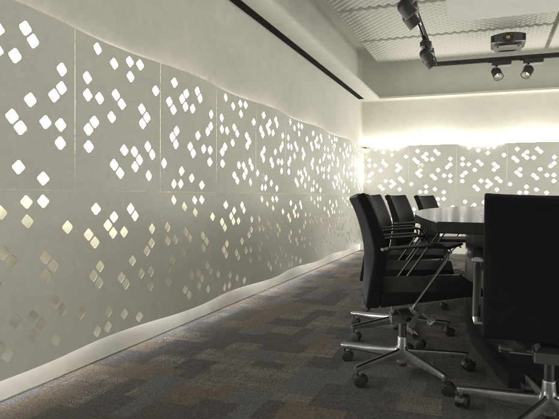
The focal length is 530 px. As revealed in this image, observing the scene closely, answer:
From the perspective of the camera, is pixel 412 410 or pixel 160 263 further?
pixel 160 263

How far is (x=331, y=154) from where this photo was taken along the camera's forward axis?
5.68 m

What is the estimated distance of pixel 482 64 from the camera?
6.68 meters

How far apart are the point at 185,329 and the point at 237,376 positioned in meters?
0.83

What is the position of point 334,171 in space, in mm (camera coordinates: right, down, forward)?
(593, -411, 5728)

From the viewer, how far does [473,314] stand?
1.81 metres

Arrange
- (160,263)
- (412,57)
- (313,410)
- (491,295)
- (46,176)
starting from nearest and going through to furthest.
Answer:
(491,295) → (313,410) → (46,176) → (160,263) → (412,57)

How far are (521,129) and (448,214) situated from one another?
4.62m

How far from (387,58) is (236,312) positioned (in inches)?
179

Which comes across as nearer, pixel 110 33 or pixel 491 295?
pixel 491 295

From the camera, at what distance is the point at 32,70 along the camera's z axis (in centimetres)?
193

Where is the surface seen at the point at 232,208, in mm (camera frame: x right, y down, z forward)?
(-304, -6, 3442)

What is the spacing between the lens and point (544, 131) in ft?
21.1

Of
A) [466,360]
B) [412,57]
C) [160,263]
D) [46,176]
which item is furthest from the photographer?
[412,57]

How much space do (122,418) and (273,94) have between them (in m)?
3.01

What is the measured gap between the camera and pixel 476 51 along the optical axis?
635cm

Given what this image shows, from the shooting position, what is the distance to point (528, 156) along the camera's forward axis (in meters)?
6.51

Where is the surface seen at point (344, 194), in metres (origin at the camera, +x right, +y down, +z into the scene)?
(0.78, -0.17, 6.29)

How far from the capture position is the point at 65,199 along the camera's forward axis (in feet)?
6.92

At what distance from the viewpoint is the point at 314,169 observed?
5.11 meters

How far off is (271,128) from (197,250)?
53.6 inches

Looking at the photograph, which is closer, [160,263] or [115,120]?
[115,120]

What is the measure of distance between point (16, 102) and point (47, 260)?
619 millimetres
